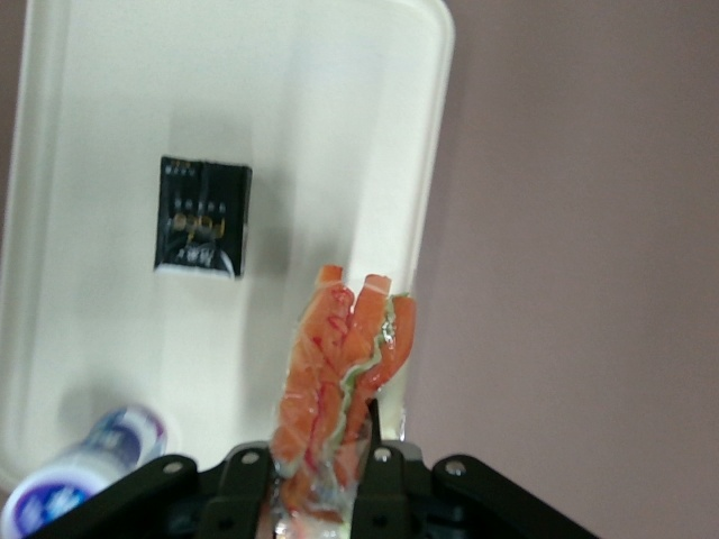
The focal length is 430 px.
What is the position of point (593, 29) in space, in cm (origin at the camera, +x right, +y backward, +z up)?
(17.3, -32.3, 18.1)

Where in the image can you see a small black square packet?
(202, 229)

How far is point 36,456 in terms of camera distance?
29.2 cm

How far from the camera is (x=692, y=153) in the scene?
34.0 centimetres

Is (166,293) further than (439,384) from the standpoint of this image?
No

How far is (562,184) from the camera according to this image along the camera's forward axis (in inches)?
12.99

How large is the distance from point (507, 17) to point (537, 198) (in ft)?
0.44

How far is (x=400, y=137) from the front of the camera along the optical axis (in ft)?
1.02

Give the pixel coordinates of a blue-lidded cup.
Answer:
(79, 489)

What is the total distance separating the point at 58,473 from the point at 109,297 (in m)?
0.12

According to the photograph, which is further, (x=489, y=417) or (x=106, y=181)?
(x=489, y=417)

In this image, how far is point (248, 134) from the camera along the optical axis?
0.981ft

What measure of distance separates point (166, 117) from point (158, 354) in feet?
0.54

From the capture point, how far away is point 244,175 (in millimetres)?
275

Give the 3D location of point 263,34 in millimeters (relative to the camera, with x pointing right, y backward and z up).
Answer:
(-69, -295, 162)

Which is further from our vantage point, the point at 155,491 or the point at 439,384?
the point at 439,384

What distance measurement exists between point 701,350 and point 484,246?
21.0 cm

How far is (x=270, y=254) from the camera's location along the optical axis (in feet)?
1.01

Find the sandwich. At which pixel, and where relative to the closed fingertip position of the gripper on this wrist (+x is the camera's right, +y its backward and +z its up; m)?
(343, 382), offset (0.003, 0.016, 0.017)

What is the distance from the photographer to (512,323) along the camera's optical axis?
0.33 m
